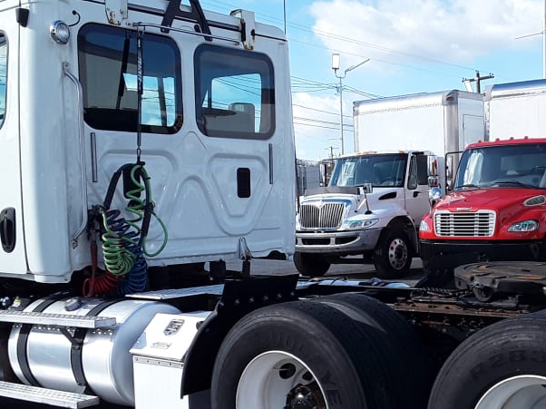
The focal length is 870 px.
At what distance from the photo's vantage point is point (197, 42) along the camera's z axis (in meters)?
6.30

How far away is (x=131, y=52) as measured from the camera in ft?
19.5

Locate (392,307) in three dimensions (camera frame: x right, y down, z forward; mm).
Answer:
(612, 530, 4411)

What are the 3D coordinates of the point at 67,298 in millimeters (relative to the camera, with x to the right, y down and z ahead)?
(-1343, 626, 5854)

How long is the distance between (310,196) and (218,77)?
1020cm

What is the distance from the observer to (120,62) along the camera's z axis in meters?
5.91

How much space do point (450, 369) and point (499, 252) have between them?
381 inches

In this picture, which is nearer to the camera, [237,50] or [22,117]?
[22,117]

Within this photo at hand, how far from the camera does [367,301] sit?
436 cm

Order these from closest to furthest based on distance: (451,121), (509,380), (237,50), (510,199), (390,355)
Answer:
1. (509,380)
2. (390,355)
3. (237,50)
4. (510,199)
5. (451,121)

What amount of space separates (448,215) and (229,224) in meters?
7.65

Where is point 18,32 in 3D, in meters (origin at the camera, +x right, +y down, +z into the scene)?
(-1.54, -1.04, 5.62)

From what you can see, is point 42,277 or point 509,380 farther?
point 42,277

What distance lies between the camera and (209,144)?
634 cm

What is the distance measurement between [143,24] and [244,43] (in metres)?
0.87

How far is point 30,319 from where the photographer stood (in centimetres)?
573

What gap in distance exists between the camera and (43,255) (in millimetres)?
5550

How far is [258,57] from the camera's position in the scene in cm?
671

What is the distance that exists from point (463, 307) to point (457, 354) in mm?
799

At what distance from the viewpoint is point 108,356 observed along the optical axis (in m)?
5.23

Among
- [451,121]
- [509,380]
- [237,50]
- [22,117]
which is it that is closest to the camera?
[509,380]

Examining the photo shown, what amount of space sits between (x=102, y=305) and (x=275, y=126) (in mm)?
2101

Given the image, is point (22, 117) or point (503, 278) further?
point (22, 117)
